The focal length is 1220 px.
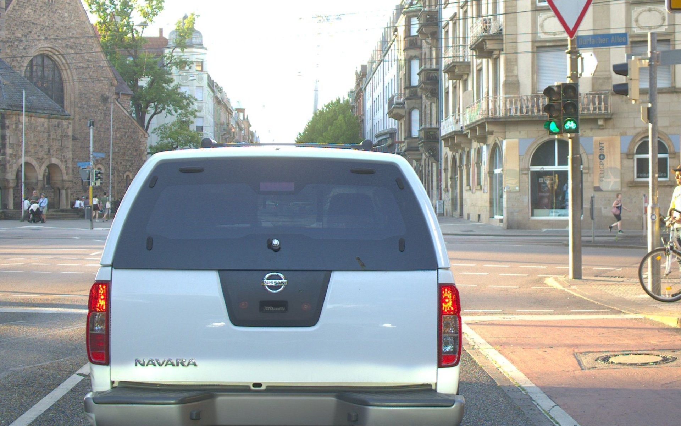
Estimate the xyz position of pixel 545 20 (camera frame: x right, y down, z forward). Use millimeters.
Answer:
(8673, -7821, 50807)

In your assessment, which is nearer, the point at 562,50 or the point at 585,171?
the point at 562,50

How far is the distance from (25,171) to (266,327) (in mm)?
72392

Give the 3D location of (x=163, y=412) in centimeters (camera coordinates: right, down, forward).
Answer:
(-78, 90, 543)

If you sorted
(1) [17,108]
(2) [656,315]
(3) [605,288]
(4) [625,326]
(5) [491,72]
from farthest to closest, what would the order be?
1. (1) [17,108]
2. (5) [491,72]
3. (3) [605,288]
4. (2) [656,315]
5. (4) [625,326]

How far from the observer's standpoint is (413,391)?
5.52 metres

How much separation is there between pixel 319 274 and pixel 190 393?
0.80 m

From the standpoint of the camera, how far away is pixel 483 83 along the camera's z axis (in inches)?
2427

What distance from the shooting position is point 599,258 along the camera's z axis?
25.9m

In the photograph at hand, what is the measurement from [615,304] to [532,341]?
4050 mm

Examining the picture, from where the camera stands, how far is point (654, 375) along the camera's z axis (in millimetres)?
9900

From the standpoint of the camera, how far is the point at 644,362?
34.6 feet

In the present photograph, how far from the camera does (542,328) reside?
1321 centimetres

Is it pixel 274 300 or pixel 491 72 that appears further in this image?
pixel 491 72

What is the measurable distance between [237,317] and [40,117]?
2910 inches

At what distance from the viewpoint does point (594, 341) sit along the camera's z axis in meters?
12.1

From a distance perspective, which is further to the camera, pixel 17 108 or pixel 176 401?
pixel 17 108

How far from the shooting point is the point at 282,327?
5.54 meters

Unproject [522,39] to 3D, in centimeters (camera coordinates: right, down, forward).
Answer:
(777, -705, 5120)

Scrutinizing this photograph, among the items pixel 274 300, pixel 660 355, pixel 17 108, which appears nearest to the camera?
pixel 274 300

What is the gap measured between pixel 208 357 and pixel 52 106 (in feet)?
247

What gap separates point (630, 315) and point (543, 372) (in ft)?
14.1

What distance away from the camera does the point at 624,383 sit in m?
9.58
